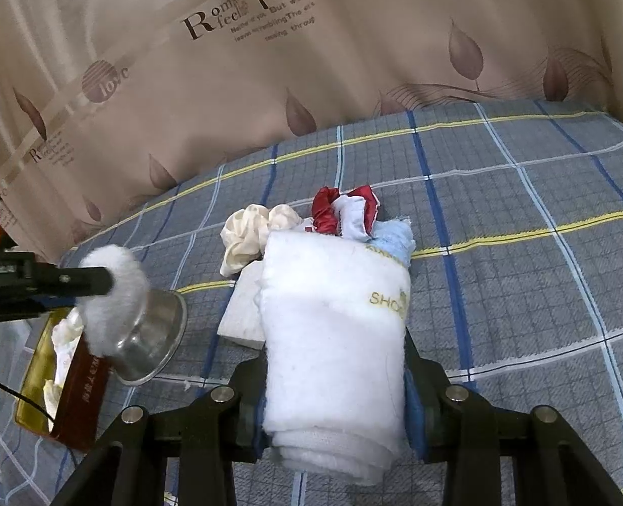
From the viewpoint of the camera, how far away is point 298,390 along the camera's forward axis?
0.08 meters

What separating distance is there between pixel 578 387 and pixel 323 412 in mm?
170

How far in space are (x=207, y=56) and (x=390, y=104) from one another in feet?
0.94

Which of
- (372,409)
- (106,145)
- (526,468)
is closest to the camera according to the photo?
(526,468)

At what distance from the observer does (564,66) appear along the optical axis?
294 mm

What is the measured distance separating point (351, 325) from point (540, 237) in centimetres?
21.7

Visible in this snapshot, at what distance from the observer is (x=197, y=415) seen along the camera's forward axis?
0.07 m

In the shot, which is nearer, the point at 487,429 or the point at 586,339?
the point at 487,429

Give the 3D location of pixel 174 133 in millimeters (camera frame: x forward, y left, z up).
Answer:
(471, 241, 205)

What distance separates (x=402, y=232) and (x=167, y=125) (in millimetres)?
445

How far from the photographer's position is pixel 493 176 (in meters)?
0.28

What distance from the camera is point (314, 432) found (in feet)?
0.24

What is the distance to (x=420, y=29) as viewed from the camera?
32.5cm

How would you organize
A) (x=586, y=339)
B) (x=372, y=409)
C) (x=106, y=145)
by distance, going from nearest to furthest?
1. (x=372, y=409)
2. (x=586, y=339)
3. (x=106, y=145)

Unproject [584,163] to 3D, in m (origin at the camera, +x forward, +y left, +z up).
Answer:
(0.235, -0.302, 0.103)

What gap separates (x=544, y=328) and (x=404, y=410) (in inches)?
5.88

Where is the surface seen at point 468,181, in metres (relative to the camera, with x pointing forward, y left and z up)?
(0.289, -0.163, 0.076)

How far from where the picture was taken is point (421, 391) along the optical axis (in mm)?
78

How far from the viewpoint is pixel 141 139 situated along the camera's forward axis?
48.1 cm

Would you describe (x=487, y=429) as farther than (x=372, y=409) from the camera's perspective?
No

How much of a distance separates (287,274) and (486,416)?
7.6 centimetres

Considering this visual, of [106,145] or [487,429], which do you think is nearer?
[487,429]

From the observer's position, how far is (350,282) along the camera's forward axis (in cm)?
10.2
